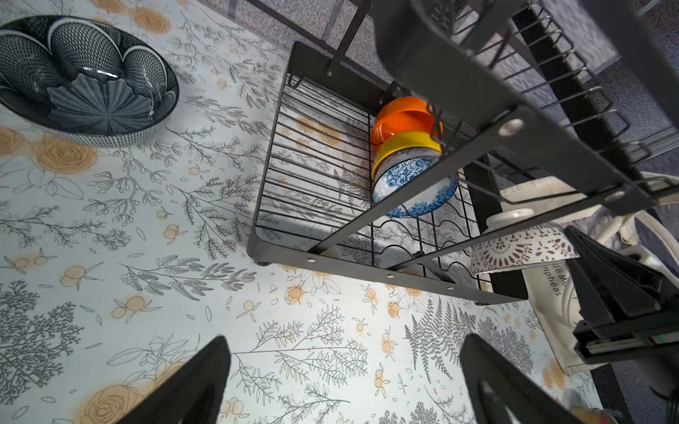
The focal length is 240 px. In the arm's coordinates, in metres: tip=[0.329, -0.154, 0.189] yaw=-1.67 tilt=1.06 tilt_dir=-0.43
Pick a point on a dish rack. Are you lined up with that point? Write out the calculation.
Dish rack: pixel (531, 121)
Where the gripper would land if lowered straight down: (252, 349)
Gap right in the picture ≈ 0.039 m
Gap up in the picture ≈ 0.069 m
Picture right, in the arm's axes = (cos(yaw), sin(yaw)) = (cos(-1.67), sin(-1.67)) = (-0.099, -0.995)
Picture up, in the arm's axes = (-sin(yaw), cos(yaw)) = (0.995, -0.099)
Move = gap right * picture right + gap up * picture up = 0.039 * (-0.099, -0.995) + 0.069 * (0.995, -0.099) = (0.065, -0.046) m
Goal = tip + move = (0.329, -0.154) + (0.065, -0.046) = (0.394, -0.200) m
Distance to move = sqrt(0.065^2 + (-0.046)^2) = 0.080 m
Lined up (within 0.02 m)? 0.080 >= 0.02, so no
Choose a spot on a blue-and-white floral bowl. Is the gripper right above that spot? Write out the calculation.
Blue-and-white floral bowl: pixel (408, 162)
Where the gripper would land if lowered straight down: (252, 349)
Gap right in the picture ≈ 0.129 m
Gap up in the picture ≈ 0.186 m
Picture right, in the arm's axes = (cos(yaw), sin(yaw)) = (cos(-1.67), sin(-1.67)) = (-0.099, -0.995)
Picture up, in the arm's axes = (-sin(yaw), cos(yaw)) = (0.995, -0.099)
Move = gap right * picture right + gap up * picture up = 0.129 * (-0.099, -0.995) + 0.186 * (0.995, -0.099) = (0.172, -0.147) m
Goal = tip + move = (0.329, -0.154) + (0.172, -0.147) = (0.501, -0.301) m
Distance to move = sqrt(0.172^2 + (-0.147)^2) = 0.226 m
Lined up (within 0.02 m)? 0.226 >= 0.02, so no
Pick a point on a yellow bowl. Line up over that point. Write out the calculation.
Yellow bowl: pixel (408, 139)
Where the gripper would land if lowered straight down: (252, 349)
Gap right in the picture ≈ 0.135 m
Gap up in the picture ≈ 0.225 m
Picture right, in the arm's axes = (cos(yaw), sin(yaw)) = (cos(-1.67), sin(-1.67)) = (-0.099, -0.995)
Picture up, in the arm's axes = (-sin(yaw), cos(yaw)) = (0.995, -0.099)
Move = gap right * picture right + gap up * picture up = 0.135 * (-0.099, -0.995) + 0.225 * (0.995, -0.099) = (0.211, -0.157) m
Goal = tip + move = (0.329, -0.154) + (0.211, -0.157) = (0.540, -0.311) m
Distance to move = sqrt(0.211^2 + (-0.157)^2) = 0.263 m
Already lined up (within 0.02 m)? 0.263 >= 0.02, so no
